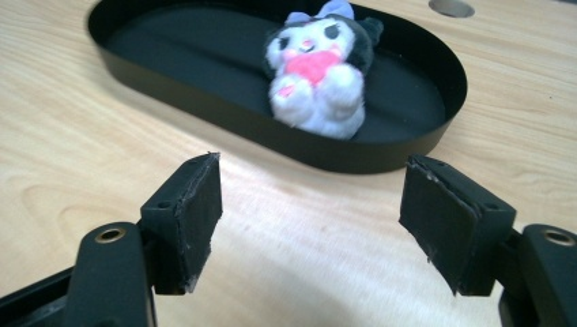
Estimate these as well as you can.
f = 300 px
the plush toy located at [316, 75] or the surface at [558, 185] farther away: the surface at [558, 185]
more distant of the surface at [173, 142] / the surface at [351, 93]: the surface at [173, 142]
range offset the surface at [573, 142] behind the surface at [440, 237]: 124 mm
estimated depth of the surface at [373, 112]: 212 mm
